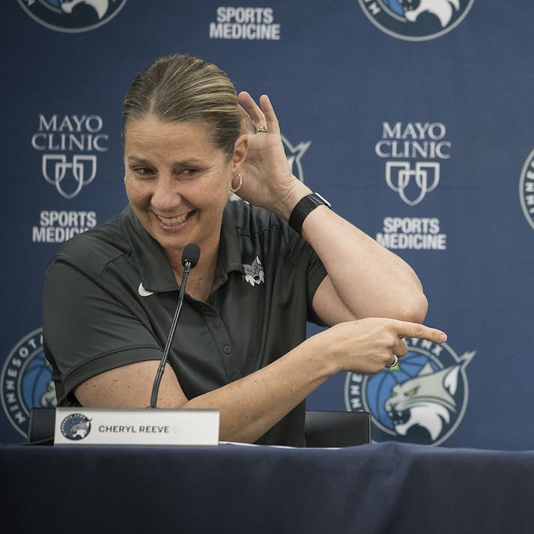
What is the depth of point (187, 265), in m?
7.05
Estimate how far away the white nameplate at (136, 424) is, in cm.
669.8
